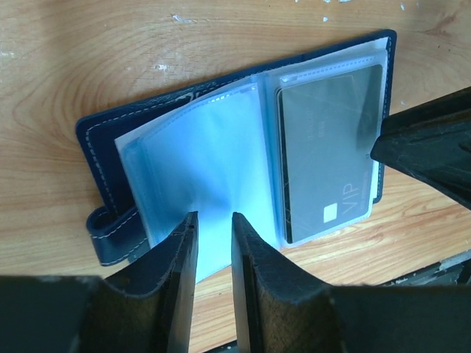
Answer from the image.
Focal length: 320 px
(1) Which half of the photo should I crop off to remove the grey credit card at (329, 107), left or right?
Solution: right
(2) Poking the grey credit card at (329, 107) so it moves away from the image's vertical centre line: left or right side?
Solution: left
